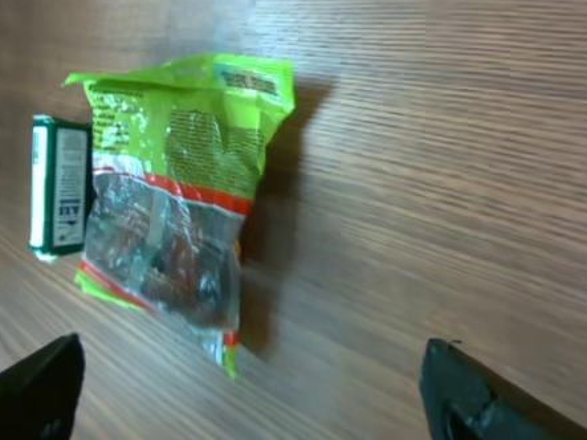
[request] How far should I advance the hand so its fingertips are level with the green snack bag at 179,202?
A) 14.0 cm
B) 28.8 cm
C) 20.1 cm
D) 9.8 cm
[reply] A
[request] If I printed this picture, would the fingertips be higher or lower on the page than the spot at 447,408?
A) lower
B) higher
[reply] B
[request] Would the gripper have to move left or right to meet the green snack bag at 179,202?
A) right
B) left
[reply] B
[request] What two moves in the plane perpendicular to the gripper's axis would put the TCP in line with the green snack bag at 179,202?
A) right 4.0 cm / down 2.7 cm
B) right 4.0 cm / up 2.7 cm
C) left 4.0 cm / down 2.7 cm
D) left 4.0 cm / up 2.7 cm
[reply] C
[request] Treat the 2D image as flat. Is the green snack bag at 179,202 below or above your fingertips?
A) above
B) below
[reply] A
